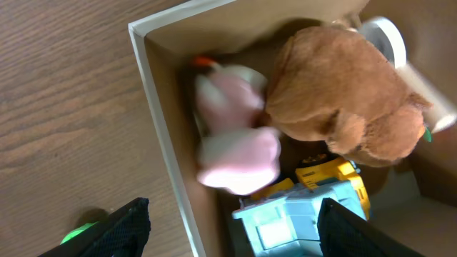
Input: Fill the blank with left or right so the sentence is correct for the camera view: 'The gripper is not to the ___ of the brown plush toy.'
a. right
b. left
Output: a.
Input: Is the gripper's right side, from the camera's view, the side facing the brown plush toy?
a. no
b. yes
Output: b.
